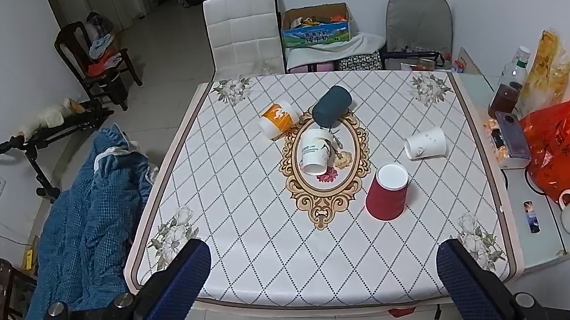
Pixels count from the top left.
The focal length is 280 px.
In a y-up frame laid over the photo, is the y component of the offset vector from the red cup at pixel 388,192 toward the dark teal cup at pixel 331,105 negative or positive?
Options: negative | positive
positive
After rotating the image a quarter turn to the right, would the orange cup at pixel 277,119 sit below or above the red cup at pixel 388,192?
Options: above | below
above
Which thirds line would the red cup at pixel 388,192 have to cross the centre of the frame to reach: right or left?
Options: right | left
left
